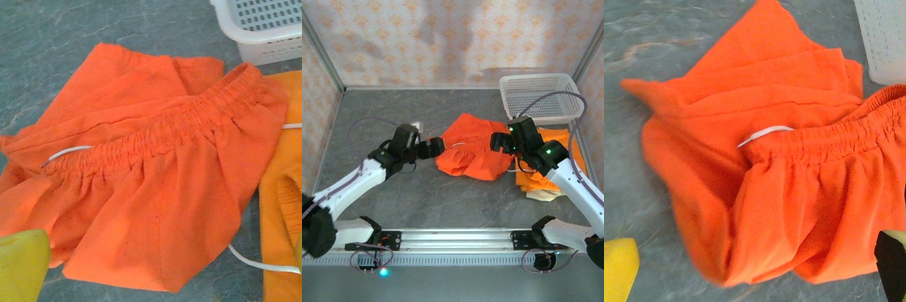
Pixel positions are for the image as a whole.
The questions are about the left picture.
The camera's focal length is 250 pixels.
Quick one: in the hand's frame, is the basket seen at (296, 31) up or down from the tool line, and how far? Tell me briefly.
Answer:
Approximately 7.1 centimeters up.
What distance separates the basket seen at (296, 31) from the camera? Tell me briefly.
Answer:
Roughly 23.5 centimeters from the viewpoint.
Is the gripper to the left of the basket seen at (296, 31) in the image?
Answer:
yes
